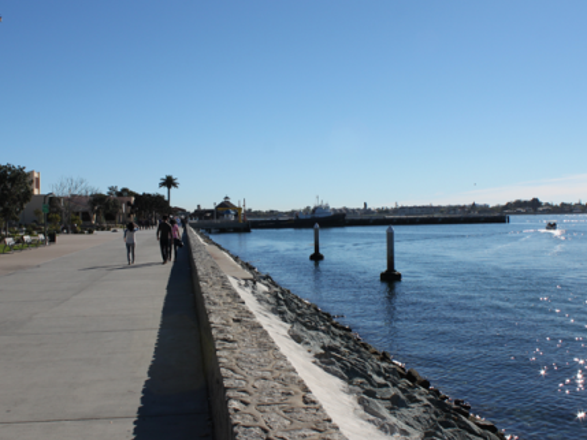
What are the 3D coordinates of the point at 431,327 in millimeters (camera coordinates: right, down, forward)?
(4051, 3153, 15918)

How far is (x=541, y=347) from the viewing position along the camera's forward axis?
13447 mm

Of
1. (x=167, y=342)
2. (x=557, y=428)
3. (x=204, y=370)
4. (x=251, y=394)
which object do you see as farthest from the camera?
(x=557, y=428)

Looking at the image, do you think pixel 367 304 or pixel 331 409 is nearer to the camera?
pixel 331 409

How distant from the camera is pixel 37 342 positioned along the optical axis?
23.4 ft

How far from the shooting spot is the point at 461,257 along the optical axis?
4227cm

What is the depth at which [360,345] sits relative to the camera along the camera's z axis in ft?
39.6

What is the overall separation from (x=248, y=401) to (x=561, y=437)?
6636 mm

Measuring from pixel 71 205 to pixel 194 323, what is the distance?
7674 cm

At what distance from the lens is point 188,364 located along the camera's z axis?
6.26 meters

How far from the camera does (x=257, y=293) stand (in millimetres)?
14588

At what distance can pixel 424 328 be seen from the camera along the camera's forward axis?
15.7m

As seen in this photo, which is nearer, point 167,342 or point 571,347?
point 167,342

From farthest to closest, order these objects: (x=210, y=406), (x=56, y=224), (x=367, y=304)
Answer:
(x=56, y=224), (x=367, y=304), (x=210, y=406)

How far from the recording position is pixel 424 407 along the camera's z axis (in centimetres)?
755

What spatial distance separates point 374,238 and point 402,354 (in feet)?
210

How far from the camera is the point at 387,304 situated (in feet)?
66.5

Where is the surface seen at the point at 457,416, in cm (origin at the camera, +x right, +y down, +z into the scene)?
(235, 281, 780)

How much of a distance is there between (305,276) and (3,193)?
22.2 meters

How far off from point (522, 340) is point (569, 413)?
507 cm

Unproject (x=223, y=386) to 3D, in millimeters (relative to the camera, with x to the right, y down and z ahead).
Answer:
(-501, 1191, 3859)

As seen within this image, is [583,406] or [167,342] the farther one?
[583,406]

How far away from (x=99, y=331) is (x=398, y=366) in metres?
5.69
